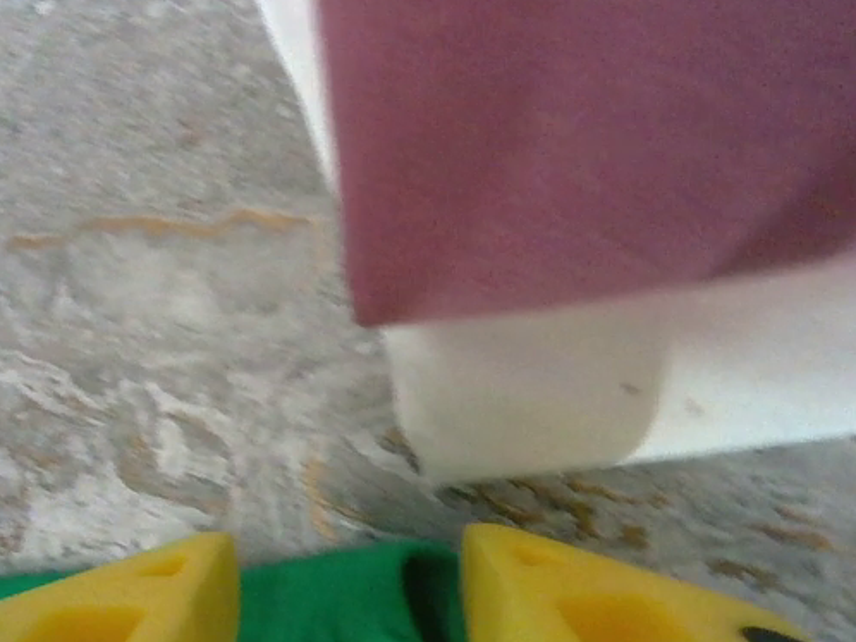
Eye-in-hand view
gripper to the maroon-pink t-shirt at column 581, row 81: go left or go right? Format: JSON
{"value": "right"}
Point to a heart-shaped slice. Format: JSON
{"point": null}
